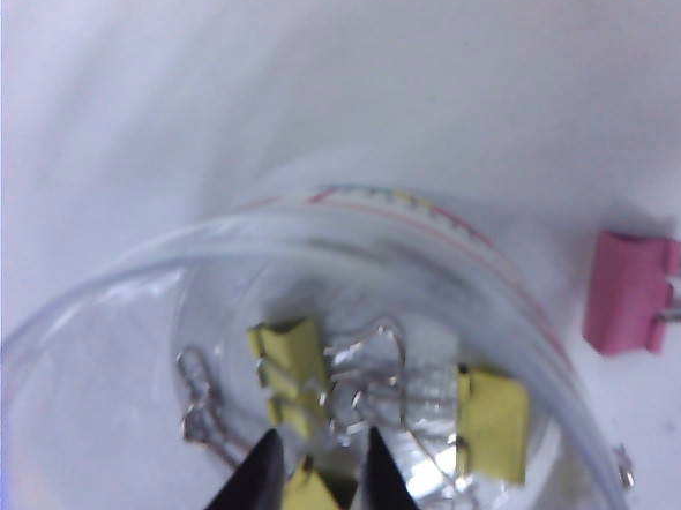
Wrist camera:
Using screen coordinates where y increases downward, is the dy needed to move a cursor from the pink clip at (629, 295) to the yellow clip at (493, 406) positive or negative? Positive.
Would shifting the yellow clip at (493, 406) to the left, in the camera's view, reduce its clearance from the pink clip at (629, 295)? No.
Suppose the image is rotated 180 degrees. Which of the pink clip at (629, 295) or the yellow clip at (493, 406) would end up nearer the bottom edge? The pink clip.
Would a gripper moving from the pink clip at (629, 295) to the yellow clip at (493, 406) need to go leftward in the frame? Yes.
